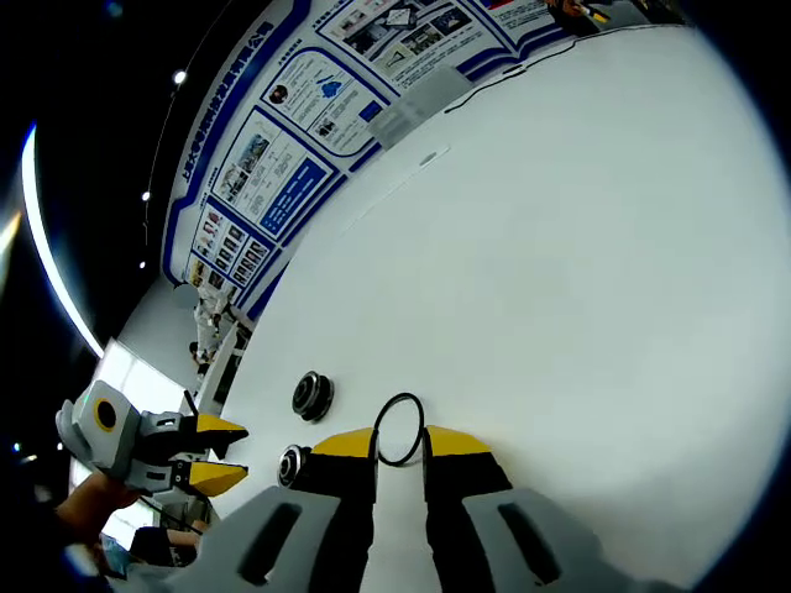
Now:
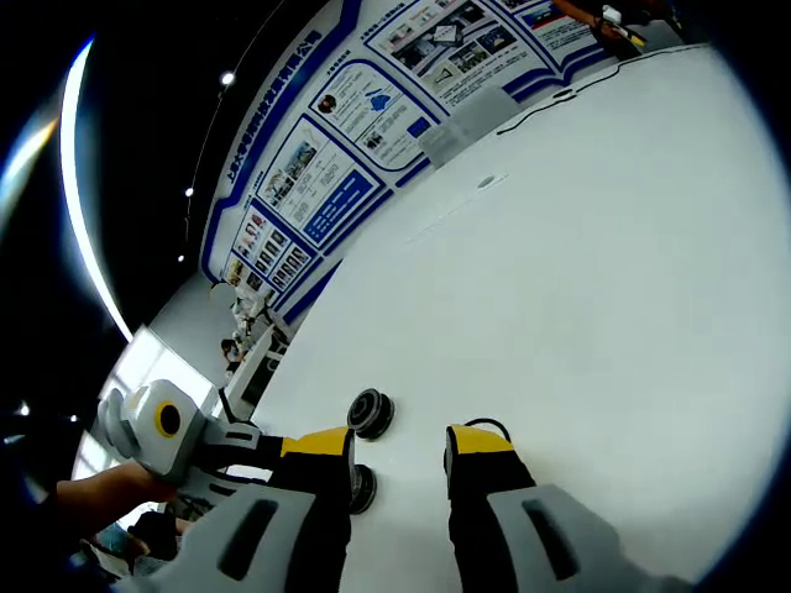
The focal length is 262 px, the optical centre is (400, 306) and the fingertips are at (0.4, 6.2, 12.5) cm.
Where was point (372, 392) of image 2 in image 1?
[311, 374]
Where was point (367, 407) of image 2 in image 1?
[307, 389]
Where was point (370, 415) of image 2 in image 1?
[310, 397]
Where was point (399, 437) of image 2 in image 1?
[341, 417]
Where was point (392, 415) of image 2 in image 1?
[332, 395]
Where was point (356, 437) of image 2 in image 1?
[301, 421]
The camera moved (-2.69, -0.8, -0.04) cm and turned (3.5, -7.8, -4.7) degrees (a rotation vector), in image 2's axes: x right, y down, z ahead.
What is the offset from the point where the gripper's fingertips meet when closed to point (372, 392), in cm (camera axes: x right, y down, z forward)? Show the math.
Same point in image 1: (311, 374)
Lens distortion: too large to triangulate
Estimated depth ≈ 21.7 cm
Right of the camera ≈ -2.4 cm
Down from the camera ≈ 7.5 cm
From the fingertips = (right, down, depth) - fingertips = (-2.4, 7.5, 21.7) - (0.4, 6.2, 12.5) = (-2.8, 1.3, 9.2) cm
If I closed now, would that point be between the fingertips? no
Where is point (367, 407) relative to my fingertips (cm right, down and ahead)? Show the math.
Same point in image 1: (307, 389)
Lens distortion: too large to triangulate
Estimated depth ≈ 20.4 cm
Right of the camera ≈ -2.7 cm
Down from the camera ≈ 8.4 cm
From the fingertips = (right, down, depth) - fingertips = (-2.7, 8.4, 20.4) - (0.4, 6.2, 12.5) = (-3.1, 2.2, 7.9) cm
If I closed now, would that point be between the fingertips? no
